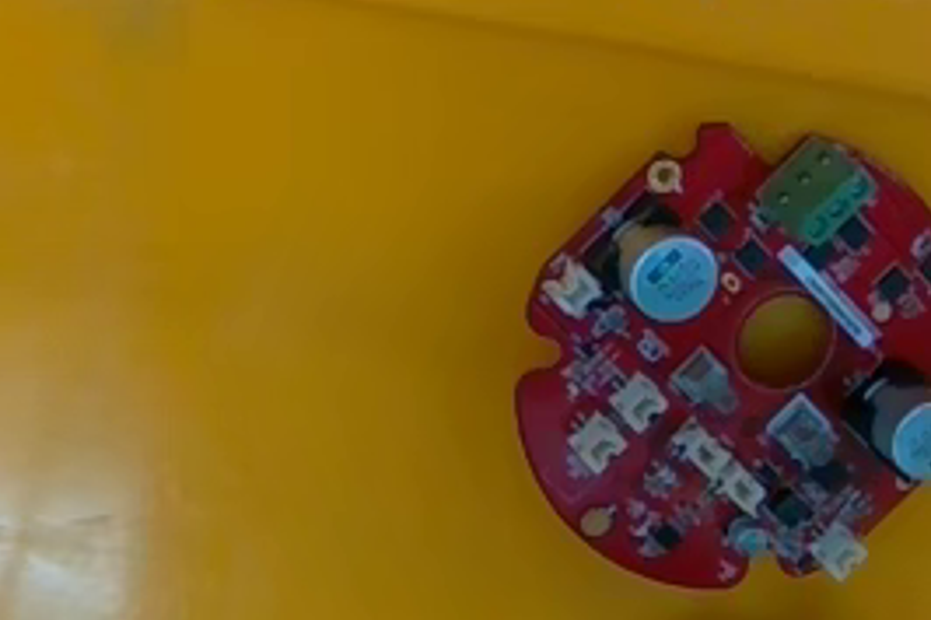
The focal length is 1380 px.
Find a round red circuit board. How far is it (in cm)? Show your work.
Location: (645, 415)
Opposite edges: (580, 535), (916, 198)
Size in pixels = √((916 - 580)² + (535 - 198)²) = 476 px
Real size ≈ 9.1 cm
Depth = focal length × real size / size in pixels = 1380 × 9.1 / 476 = 26.4 cm
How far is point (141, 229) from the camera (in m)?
0.258
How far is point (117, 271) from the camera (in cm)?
26.1
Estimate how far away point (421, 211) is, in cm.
25.9
